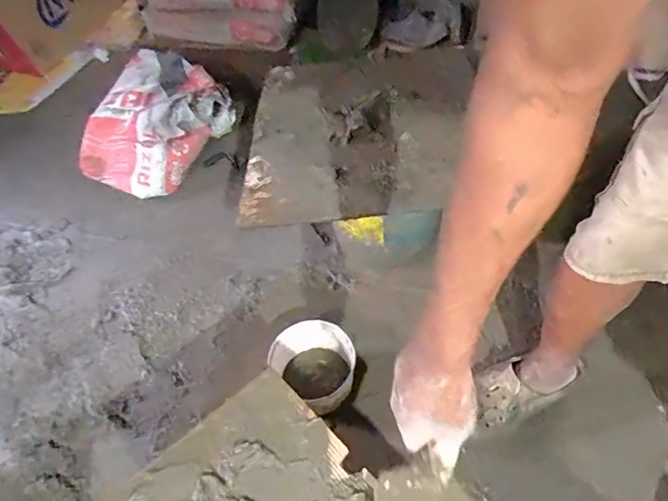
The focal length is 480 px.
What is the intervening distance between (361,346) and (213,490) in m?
0.516

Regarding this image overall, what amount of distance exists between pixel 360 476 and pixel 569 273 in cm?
50.5

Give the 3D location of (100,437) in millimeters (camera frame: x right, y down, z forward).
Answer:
(-467, 374, 967)

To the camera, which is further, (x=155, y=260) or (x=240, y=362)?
(x=155, y=260)

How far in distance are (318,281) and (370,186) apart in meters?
0.388

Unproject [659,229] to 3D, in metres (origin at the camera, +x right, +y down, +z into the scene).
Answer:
(0.382, -0.024, 0.567)

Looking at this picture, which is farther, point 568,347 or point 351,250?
point 351,250

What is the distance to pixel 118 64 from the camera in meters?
2.061

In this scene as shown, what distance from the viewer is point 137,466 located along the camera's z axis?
927mm

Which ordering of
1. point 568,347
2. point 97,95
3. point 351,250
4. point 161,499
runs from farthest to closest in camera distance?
point 97,95, point 351,250, point 568,347, point 161,499

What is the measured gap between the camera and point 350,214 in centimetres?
81.7

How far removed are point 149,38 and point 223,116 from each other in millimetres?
991

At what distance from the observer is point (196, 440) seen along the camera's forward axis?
59.4cm

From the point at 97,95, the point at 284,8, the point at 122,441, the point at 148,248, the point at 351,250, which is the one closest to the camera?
the point at 122,441

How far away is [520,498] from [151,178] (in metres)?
1.190

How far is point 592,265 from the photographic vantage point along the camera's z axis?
0.670 meters

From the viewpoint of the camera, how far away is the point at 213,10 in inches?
72.11

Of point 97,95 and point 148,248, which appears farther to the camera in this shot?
point 97,95

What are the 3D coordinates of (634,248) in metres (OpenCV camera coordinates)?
(0.375, -0.002, 0.602)

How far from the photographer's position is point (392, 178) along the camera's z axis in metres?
0.838

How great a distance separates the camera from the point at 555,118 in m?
0.325

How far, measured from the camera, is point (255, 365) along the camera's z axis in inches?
41.48

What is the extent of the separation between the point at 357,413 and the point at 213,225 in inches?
27.09
